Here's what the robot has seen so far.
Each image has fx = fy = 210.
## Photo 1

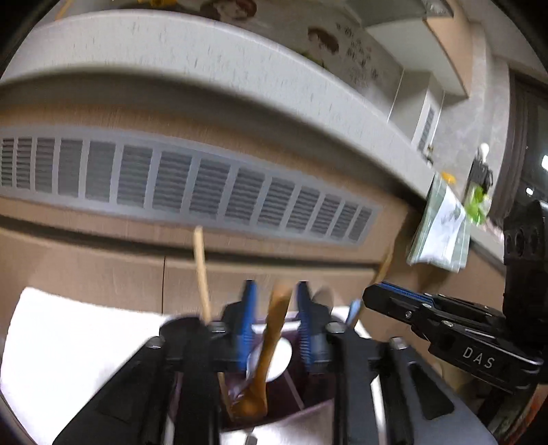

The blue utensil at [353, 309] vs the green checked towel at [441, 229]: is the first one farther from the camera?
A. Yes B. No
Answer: B
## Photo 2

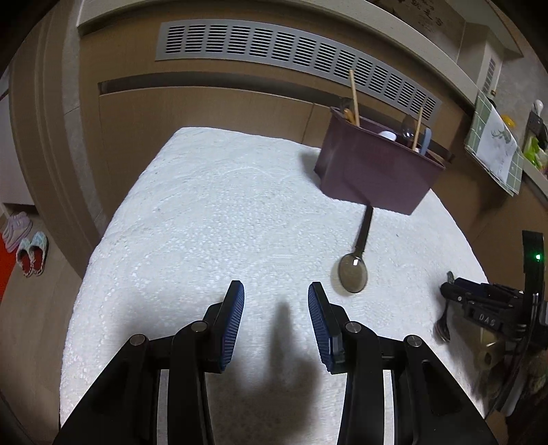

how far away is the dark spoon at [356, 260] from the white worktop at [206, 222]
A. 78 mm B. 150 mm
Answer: B
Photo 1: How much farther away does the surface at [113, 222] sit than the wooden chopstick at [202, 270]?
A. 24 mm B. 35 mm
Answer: A
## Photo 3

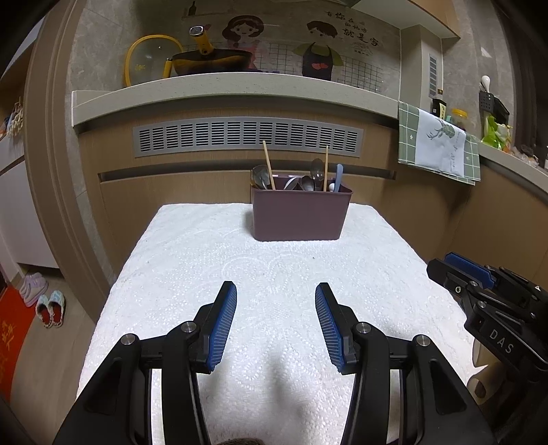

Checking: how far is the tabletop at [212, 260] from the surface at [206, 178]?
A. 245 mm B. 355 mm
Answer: A
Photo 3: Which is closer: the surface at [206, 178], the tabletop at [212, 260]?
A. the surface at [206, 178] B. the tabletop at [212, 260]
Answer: B
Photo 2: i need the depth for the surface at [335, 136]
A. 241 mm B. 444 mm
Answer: A
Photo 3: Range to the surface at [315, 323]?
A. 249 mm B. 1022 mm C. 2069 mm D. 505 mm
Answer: A
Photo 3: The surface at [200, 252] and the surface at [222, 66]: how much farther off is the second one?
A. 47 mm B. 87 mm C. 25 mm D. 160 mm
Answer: D
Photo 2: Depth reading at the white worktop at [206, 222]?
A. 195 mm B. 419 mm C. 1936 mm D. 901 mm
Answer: A
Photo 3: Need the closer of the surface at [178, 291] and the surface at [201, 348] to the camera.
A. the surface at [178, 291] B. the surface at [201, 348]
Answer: B
